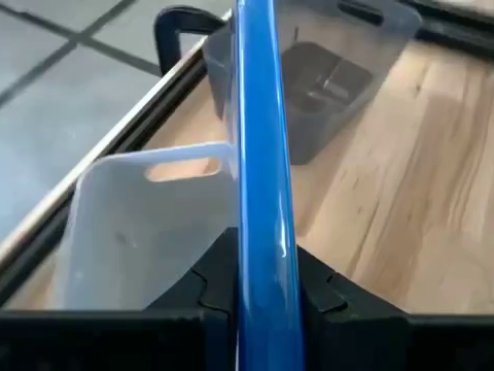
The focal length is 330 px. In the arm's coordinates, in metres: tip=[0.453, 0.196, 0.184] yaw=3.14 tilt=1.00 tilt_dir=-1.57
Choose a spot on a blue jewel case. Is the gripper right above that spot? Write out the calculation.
Blue jewel case: pixel (257, 155)
Going straight down, the gripper lands at: (257, 246)
Error right in the image ≈ -0.001 m
Error up in the image ≈ 0.009 m
Image right, in the arm's axes = (cos(yaw), sin(yaw)) = (cos(3.14), sin(3.14)) = (-1.000, 0.002)
Image up, in the arm's axes = (-sin(yaw), cos(yaw)) = (-0.002, -1.000)
Move = error right * image right + error up * image up = -0.001 * (-1.000, 0.002) + 0.009 * (-0.002, -1.000) = (0.001, -0.009) m
Goal = tip + move = (0.453, 0.196) + (0.001, -0.009) = (0.454, 0.187) m
Distance to move = sqrt(0.001^2 + (-0.009)^2) = 0.009 m
Lined up (within 0.02 m)? 0.009 < 0.02, so yes
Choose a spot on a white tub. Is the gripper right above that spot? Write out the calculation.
White tub: pixel (137, 232)
Going straight down, the gripper lands at: (257, 246)
Error right in the image ≈ -0.091 m
Error up in the image ≈ 0.095 m
Image right, in the arm's axes = (cos(yaw), sin(yaw)) = (cos(3.14), sin(3.14)) = (-1.000, 0.002)
Image up, in the arm's axes = (-sin(yaw), cos(yaw)) = (-0.002, -1.000)
Move = error right * image right + error up * image up = -0.091 * (-1.000, 0.002) + 0.095 * (-0.002, -1.000) = (0.091, -0.095) m
Goal = tip + move = (0.453, 0.196) + (0.091, -0.095) = (0.544, 0.101) m
Distance to move = sqrt(0.091^2 + (-0.095)^2) = 0.132 m
Lined up (within 0.02 m)? 0.132 >= 0.02, so no
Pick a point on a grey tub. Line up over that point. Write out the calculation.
Grey tub: pixel (327, 88)
Going straight down, the gripper lands at: (257, 246)
Error right in the image ≈ 0.105 m
Error up in the image ≈ 0.274 m
Image right, in the arm's axes = (cos(yaw), sin(yaw)) = (cos(3.14), sin(3.14)) = (-1.000, 0.002)
Image up, in the arm's axes = (-sin(yaw), cos(yaw)) = (-0.002, -1.000)
Move = error right * image right + error up * image up = 0.105 * (-1.000, 0.002) + 0.274 * (-0.002, -1.000) = (-0.106, -0.274) m
Goal = tip + move = (0.453, 0.196) + (-0.106, -0.274) = (0.347, -0.078) m
Distance to move = sqrt((-0.106)^2 + (-0.274)^2) = 0.294 m
Lined up before moving (within 0.02 m)? 0.294 >= 0.02, so no
